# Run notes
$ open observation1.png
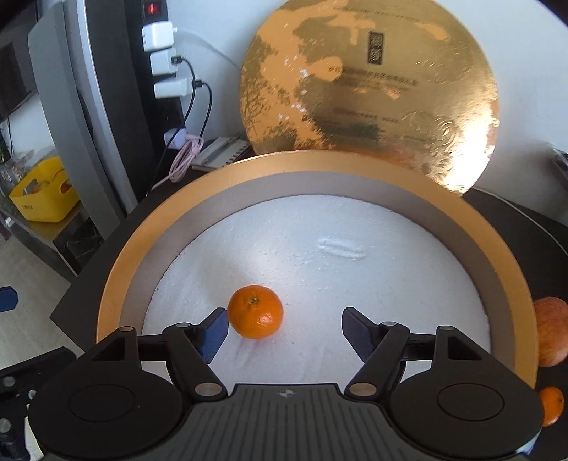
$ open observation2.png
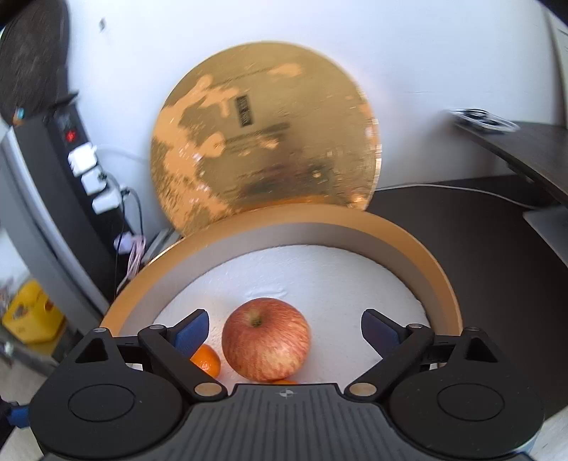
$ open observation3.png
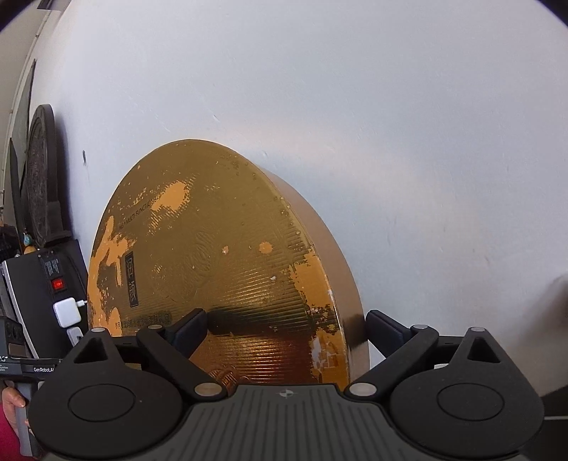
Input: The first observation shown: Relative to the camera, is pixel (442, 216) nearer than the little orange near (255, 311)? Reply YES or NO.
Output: NO.
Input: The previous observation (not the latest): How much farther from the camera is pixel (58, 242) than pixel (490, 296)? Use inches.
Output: 5.0 in.
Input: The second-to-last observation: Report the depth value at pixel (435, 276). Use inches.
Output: 7.9 in.
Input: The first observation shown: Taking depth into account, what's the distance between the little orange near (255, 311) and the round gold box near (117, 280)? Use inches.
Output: 4.7 in.
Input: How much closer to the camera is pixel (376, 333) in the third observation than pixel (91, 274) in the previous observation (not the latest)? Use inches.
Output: 13.5 in.
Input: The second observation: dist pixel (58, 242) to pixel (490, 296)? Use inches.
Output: 27.5 in.
